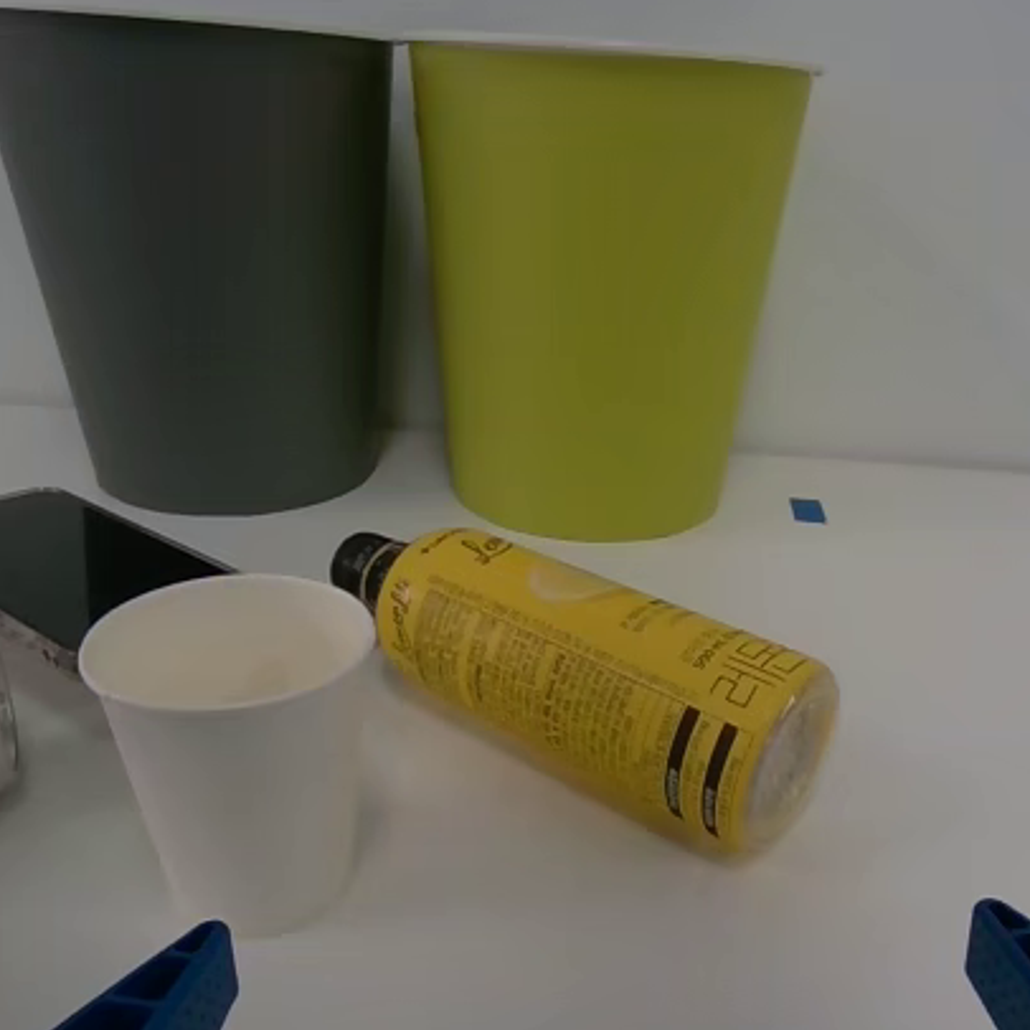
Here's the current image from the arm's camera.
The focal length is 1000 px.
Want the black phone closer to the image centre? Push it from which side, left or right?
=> left
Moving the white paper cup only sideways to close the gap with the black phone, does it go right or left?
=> left
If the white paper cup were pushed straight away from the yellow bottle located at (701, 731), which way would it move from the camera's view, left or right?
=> left
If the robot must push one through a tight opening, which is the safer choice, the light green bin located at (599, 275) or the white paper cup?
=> the white paper cup
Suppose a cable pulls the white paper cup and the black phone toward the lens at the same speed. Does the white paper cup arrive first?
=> yes
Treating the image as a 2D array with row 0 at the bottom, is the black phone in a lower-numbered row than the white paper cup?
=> no
